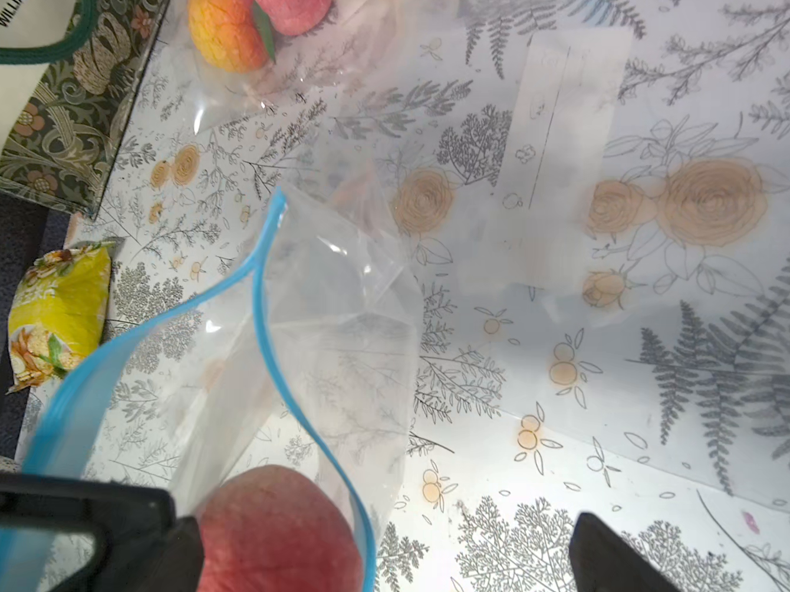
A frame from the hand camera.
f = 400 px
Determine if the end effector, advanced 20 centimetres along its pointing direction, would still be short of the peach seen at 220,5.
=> Yes.
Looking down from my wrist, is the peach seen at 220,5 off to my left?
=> Yes.
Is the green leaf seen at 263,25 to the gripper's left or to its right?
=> Left.
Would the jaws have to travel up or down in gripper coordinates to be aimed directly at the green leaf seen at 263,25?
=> Up.
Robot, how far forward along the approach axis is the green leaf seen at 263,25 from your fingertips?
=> 301 millimetres.
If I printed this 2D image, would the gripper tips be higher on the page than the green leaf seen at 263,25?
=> No.
